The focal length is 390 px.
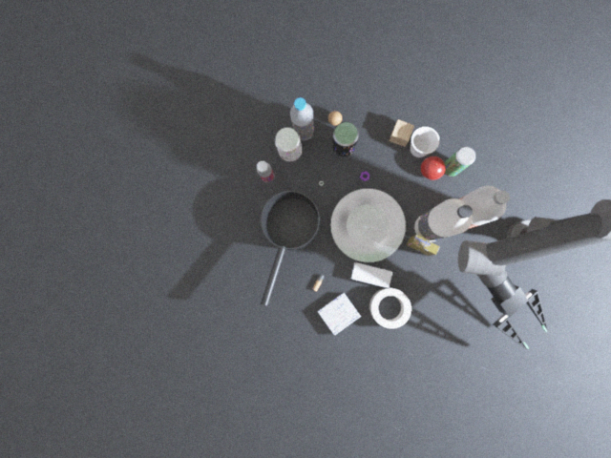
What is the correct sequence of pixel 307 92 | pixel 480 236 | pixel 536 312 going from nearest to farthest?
pixel 536 312 → pixel 480 236 → pixel 307 92

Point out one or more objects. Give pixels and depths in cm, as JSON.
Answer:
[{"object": "pot", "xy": [287, 228], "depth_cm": 120.9}, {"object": "can", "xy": [459, 160], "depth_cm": 107.8}, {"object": "box", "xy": [339, 314], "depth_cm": 114.9}]

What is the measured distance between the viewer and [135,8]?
1.32 metres

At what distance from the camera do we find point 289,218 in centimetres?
121.2

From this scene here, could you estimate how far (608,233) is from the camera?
76.1 centimetres

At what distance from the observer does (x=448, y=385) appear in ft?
3.73

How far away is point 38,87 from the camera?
130.9cm

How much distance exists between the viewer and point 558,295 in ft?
3.78

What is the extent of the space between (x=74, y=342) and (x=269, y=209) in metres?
0.73

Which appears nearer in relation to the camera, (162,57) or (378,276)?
(378,276)

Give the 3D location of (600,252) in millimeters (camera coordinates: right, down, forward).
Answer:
(877, 70, 1160)

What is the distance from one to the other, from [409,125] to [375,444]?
37.20 inches

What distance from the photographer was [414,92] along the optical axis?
124.4 centimetres

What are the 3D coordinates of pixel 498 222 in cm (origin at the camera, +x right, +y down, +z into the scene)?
(58.8, -1.9, 118.4)

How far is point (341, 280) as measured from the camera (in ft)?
3.89

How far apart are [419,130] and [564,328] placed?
720 millimetres

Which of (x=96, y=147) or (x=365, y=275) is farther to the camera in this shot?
(x=96, y=147)

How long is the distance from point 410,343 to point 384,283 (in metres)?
0.20
